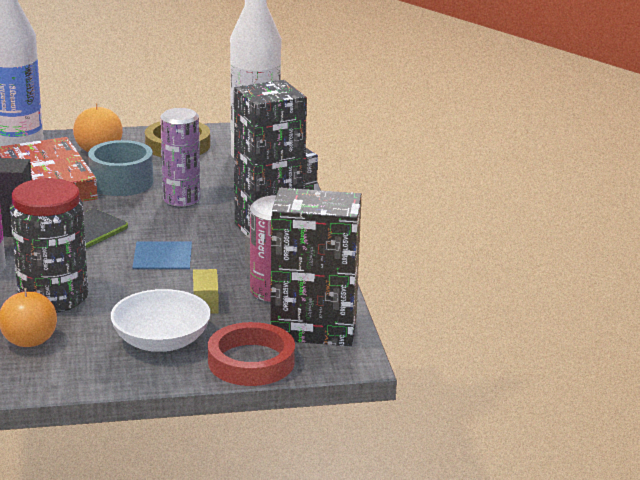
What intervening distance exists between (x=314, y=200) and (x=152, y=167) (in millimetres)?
488

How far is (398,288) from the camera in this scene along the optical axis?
3.006m

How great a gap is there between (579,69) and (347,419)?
2.069 m

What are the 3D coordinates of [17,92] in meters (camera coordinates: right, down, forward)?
(-0.447, -0.218, 2.024)

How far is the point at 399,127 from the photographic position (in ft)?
12.540

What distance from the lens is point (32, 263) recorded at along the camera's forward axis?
64.55 inches

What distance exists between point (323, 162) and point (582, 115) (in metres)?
0.832

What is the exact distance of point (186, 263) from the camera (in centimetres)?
179.2

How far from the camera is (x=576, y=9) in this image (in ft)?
14.247

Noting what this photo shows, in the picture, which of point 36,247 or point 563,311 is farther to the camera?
point 563,311

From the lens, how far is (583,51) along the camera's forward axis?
14.352ft

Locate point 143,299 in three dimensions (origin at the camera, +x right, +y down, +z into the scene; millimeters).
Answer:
(-213, 72, 1657)

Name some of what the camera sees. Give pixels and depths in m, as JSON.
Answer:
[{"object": "box", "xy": [315, 264], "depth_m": 1.578}, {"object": "tile", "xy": [162, 255], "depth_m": 1.810}]

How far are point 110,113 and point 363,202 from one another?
1377 mm

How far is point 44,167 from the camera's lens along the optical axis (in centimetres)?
197.6

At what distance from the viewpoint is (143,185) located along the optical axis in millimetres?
1984

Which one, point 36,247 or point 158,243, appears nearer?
point 36,247

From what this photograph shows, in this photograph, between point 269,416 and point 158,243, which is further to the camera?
point 269,416
